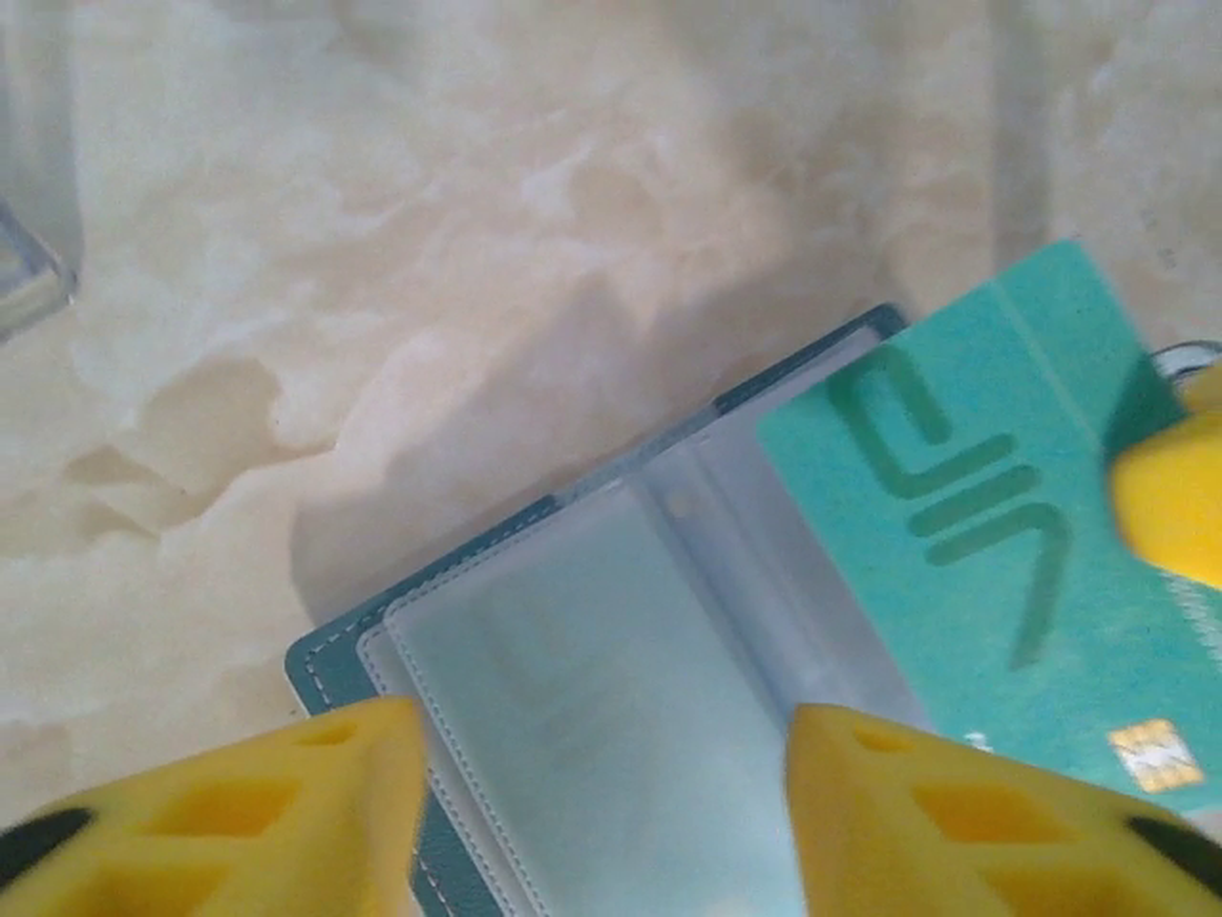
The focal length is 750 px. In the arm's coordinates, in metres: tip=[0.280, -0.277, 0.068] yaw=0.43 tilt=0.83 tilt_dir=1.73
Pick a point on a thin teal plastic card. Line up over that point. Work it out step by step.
Thin teal plastic card: at (974, 537)
Spot straight below the gripper: (534, 734)
Gap right in the image ≈ 0.060 m
Gap up in the image ≈ 0.030 m
Image right, in the arm's axes = (cos(yaw), sin(yaw)) = (cos(0.43), sin(0.43)) = (0.909, 0.417)
Image up, in the arm's axes = (-sin(yaw), cos(yaw)) = (-0.417, 0.909)
Move = gap right × image right + gap up × image up = 0.060 × (0.909, 0.417) + 0.030 × (-0.417, 0.909) = (0.042, 0.052) m
Target = tip + move = (0.280, -0.277) + (0.042, 0.052) = (0.322, -0.225) m
Distance to move = √(0.042² + 0.052²) = 0.067 m
Lined up to begin with (within 0.02 m)? 0.067 ≥ 0.02, so no
